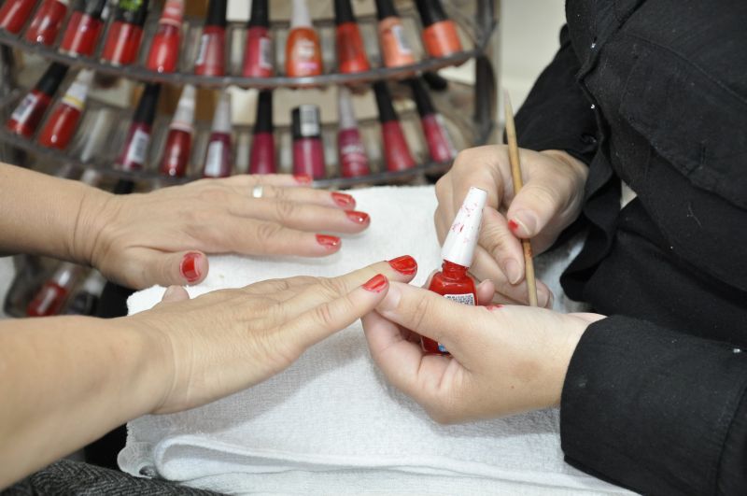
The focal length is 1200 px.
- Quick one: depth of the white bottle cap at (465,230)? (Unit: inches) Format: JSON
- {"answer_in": 22.3}
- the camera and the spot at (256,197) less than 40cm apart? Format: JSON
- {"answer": false}
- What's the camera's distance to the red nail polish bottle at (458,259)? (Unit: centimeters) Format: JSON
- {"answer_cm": 56.9}
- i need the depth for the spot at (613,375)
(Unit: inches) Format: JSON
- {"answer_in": 20.8}
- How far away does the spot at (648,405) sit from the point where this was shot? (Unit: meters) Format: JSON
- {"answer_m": 0.519}
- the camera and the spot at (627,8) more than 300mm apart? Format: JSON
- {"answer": true}
